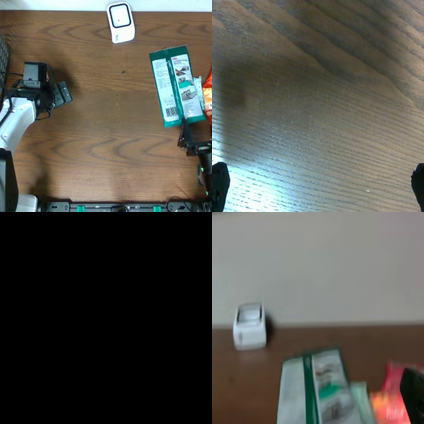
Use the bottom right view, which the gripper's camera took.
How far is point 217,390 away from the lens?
1.221ft

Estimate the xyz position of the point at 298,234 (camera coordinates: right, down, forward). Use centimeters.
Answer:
(-5.6, -23.5, 53.4)

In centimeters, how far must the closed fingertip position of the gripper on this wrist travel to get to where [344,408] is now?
21.4

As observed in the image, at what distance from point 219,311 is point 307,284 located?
0.326m

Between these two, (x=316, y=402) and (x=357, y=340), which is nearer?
(x=316, y=402)

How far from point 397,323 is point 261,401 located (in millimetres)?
471

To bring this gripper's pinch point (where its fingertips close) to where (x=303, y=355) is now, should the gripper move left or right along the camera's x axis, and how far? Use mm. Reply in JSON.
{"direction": "left", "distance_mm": 26}

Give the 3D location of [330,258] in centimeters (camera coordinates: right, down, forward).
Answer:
(3.4, -17.1, 55.7)

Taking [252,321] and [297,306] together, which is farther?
[297,306]

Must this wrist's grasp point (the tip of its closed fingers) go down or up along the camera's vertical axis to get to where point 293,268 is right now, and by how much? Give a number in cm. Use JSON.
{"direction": "up", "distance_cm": 18.3}

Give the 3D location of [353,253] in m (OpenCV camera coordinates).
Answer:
(0.099, -0.182, 0.550)

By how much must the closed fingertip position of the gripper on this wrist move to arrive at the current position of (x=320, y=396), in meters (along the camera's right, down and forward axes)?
(0.013, 0.094, 0.222)

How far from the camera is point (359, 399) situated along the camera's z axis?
30.4 cm

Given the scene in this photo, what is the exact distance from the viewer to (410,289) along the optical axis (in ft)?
1.916

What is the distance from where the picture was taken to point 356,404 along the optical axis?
11.36 inches

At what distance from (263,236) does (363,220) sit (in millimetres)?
278

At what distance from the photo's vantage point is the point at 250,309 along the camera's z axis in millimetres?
561

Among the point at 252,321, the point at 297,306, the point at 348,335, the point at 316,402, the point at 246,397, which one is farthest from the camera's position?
the point at 297,306

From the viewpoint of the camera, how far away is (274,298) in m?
0.611

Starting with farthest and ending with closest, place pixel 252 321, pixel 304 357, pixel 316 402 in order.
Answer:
pixel 252 321 → pixel 304 357 → pixel 316 402

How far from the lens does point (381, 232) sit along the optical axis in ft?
1.728

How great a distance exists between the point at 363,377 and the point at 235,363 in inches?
11.90

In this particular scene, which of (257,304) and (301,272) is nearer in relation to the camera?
(301,272)

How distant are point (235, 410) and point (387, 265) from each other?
0.520 metres

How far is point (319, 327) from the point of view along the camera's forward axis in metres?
0.619

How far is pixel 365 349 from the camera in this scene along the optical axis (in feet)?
1.626

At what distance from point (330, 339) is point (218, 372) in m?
0.301
